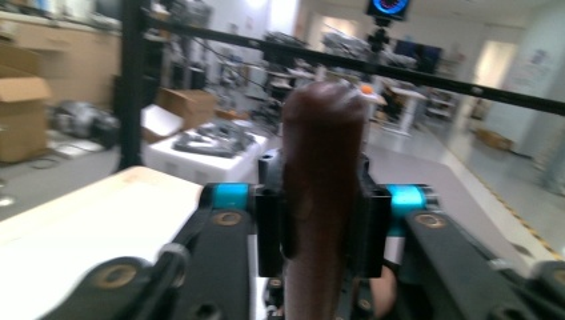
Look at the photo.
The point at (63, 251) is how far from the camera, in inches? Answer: Seen from the camera, the point at (63, 251) lies at a depth of 17.0 inches.
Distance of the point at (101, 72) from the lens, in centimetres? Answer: The z-distance from the camera to the point at (101, 72) is 284.9 centimetres.
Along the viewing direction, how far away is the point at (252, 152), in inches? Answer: The range from the camera to the point at (252, 152) is 88.7 inches.
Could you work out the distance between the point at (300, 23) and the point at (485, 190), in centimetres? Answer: The actual distance between the point at (300, 23) and the point at (485, 190) is close to 369.8 centimetres.
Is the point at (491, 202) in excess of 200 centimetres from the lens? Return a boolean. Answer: true
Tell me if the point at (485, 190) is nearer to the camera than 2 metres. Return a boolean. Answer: false
